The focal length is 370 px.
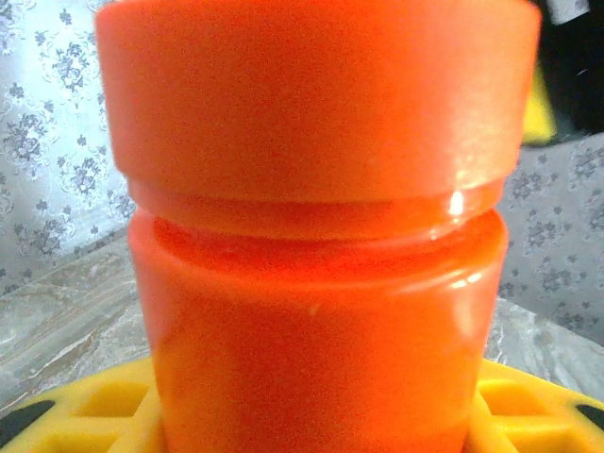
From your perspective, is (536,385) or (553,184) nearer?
(536,385)

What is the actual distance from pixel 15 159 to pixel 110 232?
17.4cm

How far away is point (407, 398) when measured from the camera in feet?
0.17

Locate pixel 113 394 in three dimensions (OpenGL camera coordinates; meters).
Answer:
(-0.036, -0.031, -0.068)

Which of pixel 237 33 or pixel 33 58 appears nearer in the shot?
pixel 237 33

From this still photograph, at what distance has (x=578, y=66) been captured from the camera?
0.449 feet

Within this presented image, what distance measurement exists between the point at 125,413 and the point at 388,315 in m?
0.06

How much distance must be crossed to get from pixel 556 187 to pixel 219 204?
25.59 inches

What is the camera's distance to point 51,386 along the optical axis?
340 mm

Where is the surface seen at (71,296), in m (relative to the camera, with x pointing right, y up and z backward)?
(-0.273, -0.081, -0.425)

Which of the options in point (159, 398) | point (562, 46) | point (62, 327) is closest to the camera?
point (159, 398)

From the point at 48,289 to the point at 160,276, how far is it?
474 mm

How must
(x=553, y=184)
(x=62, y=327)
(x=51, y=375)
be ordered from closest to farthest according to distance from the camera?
(x=51, y=375) → (x=62, y=327) → (x=553, y=184)

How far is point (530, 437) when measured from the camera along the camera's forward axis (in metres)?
0.06

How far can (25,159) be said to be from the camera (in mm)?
386

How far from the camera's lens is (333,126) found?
4.0 centimetres

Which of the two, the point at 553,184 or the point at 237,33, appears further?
the point at 553,184

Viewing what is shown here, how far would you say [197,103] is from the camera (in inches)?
1.61

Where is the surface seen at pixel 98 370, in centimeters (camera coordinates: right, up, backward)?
(-20.5, -14.2, -36.2)

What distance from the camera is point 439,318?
0.158 feet

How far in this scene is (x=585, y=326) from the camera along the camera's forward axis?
2.035ft

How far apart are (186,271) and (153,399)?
32 mm
